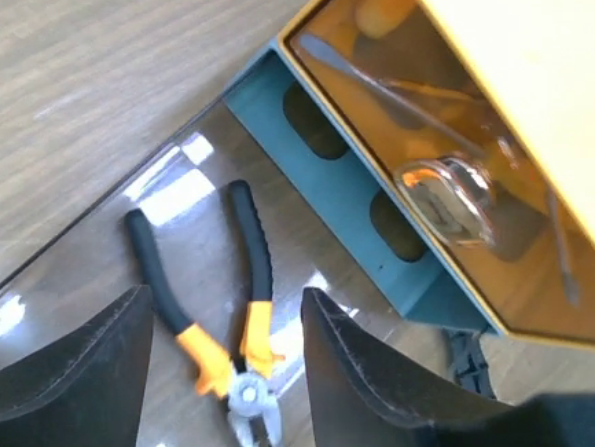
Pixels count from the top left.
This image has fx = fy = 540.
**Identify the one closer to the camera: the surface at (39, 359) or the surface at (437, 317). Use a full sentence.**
Out of the surface at (39, 359) and the surface at (437, 317), closest to the camera is the surface at (39, 359).

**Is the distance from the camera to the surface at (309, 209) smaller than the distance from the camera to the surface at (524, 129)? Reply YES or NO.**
NO

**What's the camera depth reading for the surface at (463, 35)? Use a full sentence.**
Along the camera's viewing axis, the surface at (463, 35) is 15.5 cm out.

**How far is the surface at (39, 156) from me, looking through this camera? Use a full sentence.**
The distance from the camera to the surface at (39, 156) is 23.7 cm.

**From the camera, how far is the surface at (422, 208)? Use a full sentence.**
The surface at (422, 208) appears at a camera distance of 20.0 cm.

